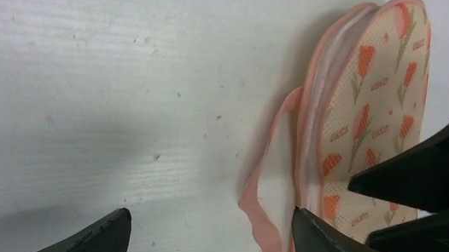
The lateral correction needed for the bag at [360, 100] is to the right.
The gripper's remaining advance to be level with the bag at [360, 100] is 12.2 centimeters.
